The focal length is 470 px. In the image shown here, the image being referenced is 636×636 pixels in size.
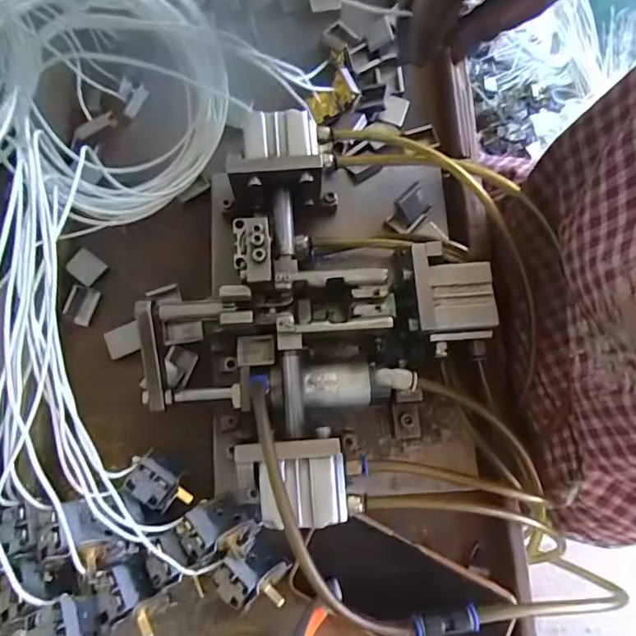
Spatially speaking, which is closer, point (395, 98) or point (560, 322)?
point (560, 322)

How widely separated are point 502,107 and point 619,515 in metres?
0.94

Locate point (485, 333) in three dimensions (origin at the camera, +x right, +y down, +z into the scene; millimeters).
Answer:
(134, 12, 378)

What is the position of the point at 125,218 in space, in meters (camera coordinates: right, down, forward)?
(-0.165, -0.086, 0.404)

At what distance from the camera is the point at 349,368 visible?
1.250 feet

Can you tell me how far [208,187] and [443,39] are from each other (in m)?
0.24

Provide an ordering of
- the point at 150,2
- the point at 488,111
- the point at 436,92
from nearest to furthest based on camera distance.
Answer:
1. the point at 150,2
2. the point at 436,92
3. the point at 488,111

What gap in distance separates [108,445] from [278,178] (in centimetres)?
26.7

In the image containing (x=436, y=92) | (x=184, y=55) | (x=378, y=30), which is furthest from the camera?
(x=378, y=30)

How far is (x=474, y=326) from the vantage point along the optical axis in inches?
14.59

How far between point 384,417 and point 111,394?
0.779ft

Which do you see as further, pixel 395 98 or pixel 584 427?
pixel 395 98

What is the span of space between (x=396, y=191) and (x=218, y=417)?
26.8 cm

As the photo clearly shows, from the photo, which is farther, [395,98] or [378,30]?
[378,30]

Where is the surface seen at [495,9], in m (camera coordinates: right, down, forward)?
(0.111, -0.194, 0.297)

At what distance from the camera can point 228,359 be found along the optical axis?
40.1 centimetres

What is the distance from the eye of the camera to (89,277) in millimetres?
428

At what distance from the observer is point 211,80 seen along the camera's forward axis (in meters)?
0.39

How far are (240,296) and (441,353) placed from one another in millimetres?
166

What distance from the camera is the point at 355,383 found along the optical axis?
37.4cm

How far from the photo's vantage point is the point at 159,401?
0.37m

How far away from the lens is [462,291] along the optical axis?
1.217ft

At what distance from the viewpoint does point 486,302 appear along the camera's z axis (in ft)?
1.20
